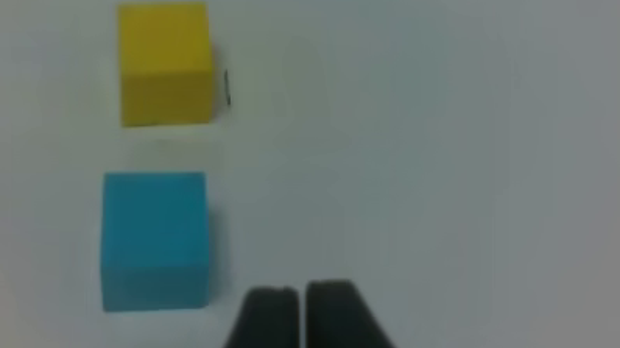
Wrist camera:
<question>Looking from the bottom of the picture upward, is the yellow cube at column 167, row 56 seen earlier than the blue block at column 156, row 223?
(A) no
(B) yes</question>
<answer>(A) no</answer>
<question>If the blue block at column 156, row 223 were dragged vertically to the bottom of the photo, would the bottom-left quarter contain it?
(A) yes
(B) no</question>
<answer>(A) yes</answer>
